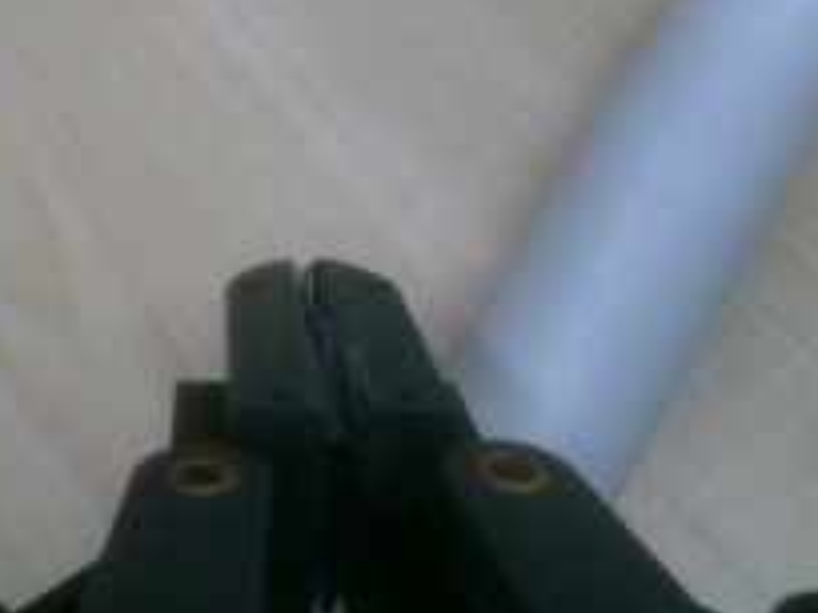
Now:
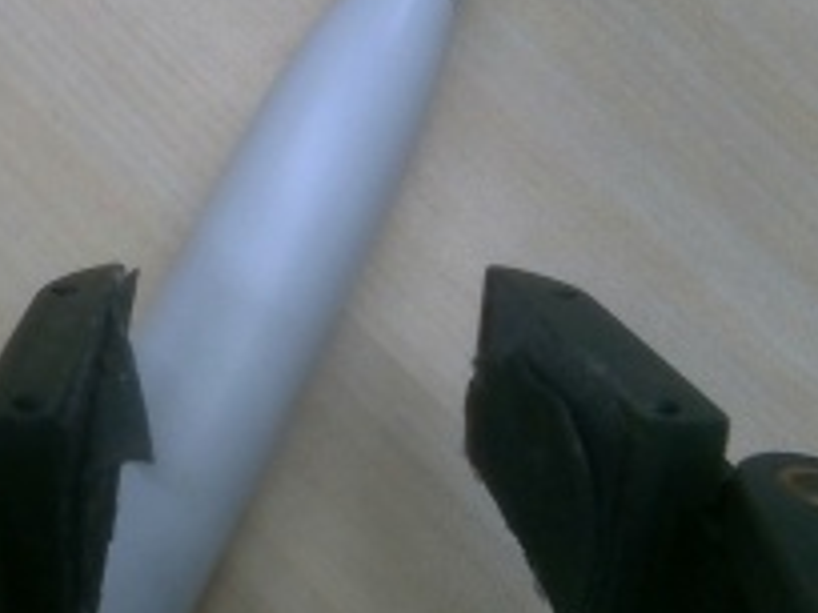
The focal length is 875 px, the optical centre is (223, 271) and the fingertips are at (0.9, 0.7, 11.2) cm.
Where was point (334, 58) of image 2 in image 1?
out of view
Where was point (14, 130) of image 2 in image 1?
[366, 11]
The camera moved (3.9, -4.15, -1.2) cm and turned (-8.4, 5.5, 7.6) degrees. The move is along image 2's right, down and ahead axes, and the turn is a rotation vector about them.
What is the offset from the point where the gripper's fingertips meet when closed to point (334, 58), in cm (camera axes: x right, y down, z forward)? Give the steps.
Match in image 1: out of view, so can't triangulate
Depth by eye ≈ 14.0 cm
Right of the camera = (x − centre x) × depth ÷ focal length = (334 − 223) × 14.0 ÷ 875 = 1.8 cm
Down from the camera = (y − centre y) × depth ÷ focal length = (58 − 271) × 14.0 ÷ 875 = -3.4 cm
Offset = (right, down, depth) − fingertips = (1.8, -3.4, 14.0) − (0.9, 0.7, 11.2) = (0.9, -4.1, 2.8) cm
Between the fingers? no
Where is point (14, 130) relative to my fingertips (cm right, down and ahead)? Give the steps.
Match in image 1: (366, 11)
Lens distortion: small
With the camera's turn undone = (366, 11) rotated by (8.4, -5.5, -7.6) degrees = (241, -145)
Disparity in y = -145 − 130 = -275 px
Pixels from centre = -145 − 271 = -416 px
Depth = (focal length × move down − pixels from centre × move ahead) ÷ disparity = (875 × (-4.15) − (-416) × (-1.2)) ÷ (-275) = (-3631.25 − 499.2) ÷ (-275) = -4130.45 ÷ (-275) = 15.0 cm
Right of the camera = (x − centre x) × depth ÷ focal length = (14 − 223) × 15.0 ÷ 875 = -3.6 cm
Down from the camera = (y − centre y) × depth ÷ focal length = (130 − 271) × 15.0 ÷ 875 = -2.4 cm
Offset = (right, down, depth) − fingertips = (-3.6, -2.4, 15.0) − (0.9, 0.7, 11.2) = (-4.5, -3.1, 3.8) cm
Between the fingers? no
